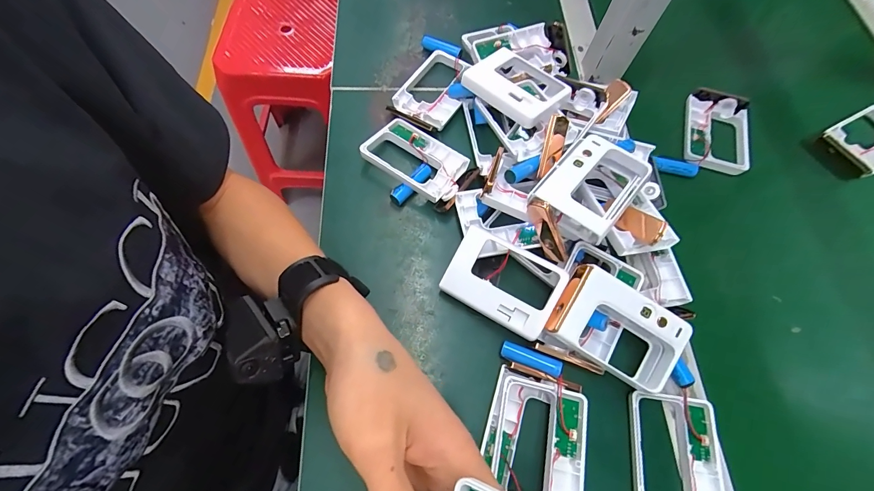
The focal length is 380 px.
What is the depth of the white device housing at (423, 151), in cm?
38.6
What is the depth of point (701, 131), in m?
0.42
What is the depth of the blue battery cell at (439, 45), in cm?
45.1
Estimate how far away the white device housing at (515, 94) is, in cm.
37.8
